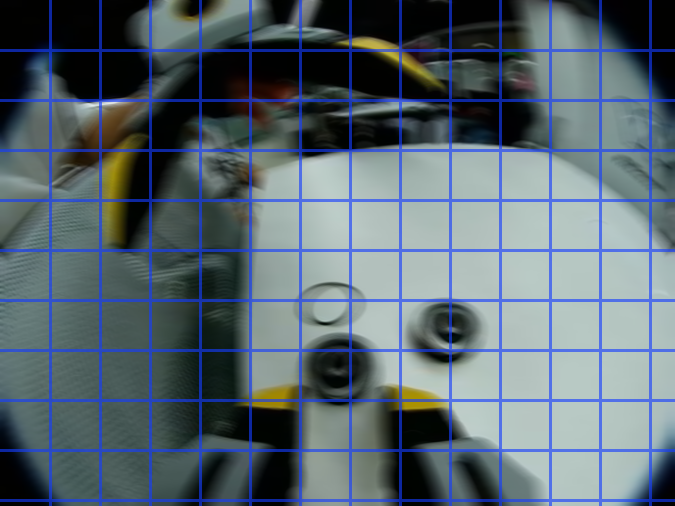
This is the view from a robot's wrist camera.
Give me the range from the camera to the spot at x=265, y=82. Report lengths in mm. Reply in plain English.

About 120 mm from the camera.

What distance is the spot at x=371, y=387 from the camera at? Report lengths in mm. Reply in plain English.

It's 115 mm away.

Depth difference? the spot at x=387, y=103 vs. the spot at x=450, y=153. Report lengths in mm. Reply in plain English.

Just about 180 mm.

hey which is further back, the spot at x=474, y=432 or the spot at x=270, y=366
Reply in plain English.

The spot at x=270, y=366, by depth.

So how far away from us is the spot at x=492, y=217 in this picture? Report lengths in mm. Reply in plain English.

About 248 mm.

